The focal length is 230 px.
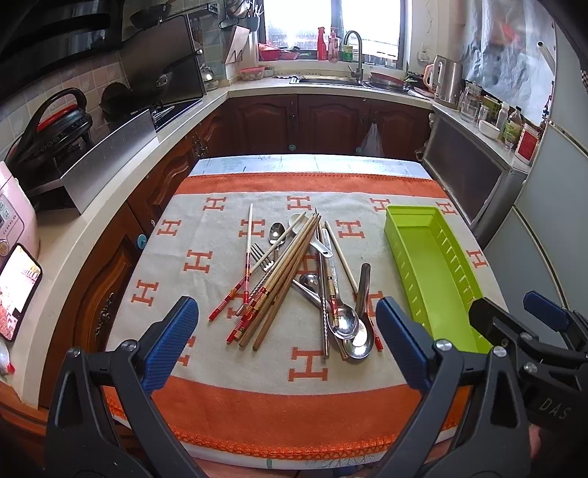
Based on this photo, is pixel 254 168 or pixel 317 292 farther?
pixel 254 168

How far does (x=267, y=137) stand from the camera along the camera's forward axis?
3.649 ft

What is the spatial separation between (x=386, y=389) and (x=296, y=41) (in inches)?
71.37

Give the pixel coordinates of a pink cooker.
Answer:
[15,224]

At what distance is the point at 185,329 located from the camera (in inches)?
3.77

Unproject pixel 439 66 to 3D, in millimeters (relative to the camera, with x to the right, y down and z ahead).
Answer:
(838, -909, 783)

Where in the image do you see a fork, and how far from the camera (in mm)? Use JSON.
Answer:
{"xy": [259, 254], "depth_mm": 353}

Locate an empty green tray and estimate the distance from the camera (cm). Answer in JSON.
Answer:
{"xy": [434, 272], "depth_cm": 31.9}

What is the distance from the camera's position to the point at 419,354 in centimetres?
6.5

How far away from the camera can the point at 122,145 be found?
40.4 centimetres

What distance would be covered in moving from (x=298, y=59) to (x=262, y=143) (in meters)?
0.785

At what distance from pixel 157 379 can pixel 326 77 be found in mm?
1651

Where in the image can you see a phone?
(18, 291)

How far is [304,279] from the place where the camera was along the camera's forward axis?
32.4 centimetres

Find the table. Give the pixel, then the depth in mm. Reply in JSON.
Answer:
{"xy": [309, 164], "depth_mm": 564}

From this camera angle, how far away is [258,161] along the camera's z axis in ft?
1.897

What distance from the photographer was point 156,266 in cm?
34.2

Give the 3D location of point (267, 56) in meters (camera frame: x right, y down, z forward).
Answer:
(-0.139, -1.199, 1.208)

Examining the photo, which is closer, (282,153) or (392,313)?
(392,313)

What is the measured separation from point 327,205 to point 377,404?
35.7 cm

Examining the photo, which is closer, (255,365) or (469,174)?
(255,365)

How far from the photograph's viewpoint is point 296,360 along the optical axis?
24.3 cm
